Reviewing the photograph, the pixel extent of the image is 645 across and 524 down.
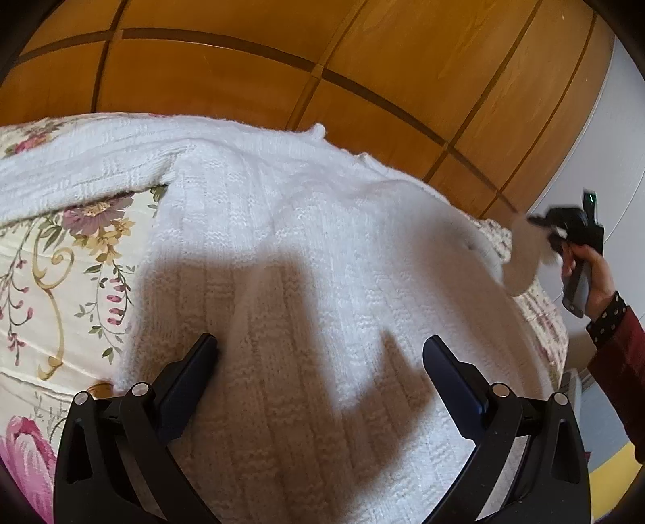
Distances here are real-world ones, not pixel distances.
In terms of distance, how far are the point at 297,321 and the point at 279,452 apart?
0.06 metres

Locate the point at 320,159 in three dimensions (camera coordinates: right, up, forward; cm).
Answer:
(-0.3, 13.3, 28.3)

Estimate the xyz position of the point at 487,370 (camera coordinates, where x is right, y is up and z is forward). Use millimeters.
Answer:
(129, -80, 151)

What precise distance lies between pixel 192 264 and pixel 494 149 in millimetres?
811

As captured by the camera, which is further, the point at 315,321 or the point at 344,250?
the point at 344,250

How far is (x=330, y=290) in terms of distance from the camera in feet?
0.46

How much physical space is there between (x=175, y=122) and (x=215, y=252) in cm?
17.8

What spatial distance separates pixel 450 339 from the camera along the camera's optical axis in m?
0.16

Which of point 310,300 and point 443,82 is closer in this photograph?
point 310,300

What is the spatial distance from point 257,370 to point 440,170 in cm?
67.2

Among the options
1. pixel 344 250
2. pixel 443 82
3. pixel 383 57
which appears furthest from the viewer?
pixel 443 82

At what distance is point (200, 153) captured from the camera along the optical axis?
168 mm

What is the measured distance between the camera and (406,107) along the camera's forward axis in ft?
1.40

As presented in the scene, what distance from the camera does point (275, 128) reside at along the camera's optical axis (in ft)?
1.34

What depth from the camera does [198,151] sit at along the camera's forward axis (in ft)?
0.55

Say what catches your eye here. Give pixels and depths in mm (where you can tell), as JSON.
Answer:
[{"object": "white knitted sweater", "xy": [306, 258], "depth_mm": 148}, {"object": "white wall", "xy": [597, 161]}, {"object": "wooden panelled wardrobe", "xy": [306, 53]}, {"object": "floral bedspread", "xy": [53, 282]}]

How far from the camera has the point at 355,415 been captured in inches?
3.73

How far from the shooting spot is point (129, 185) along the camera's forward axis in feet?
0.45
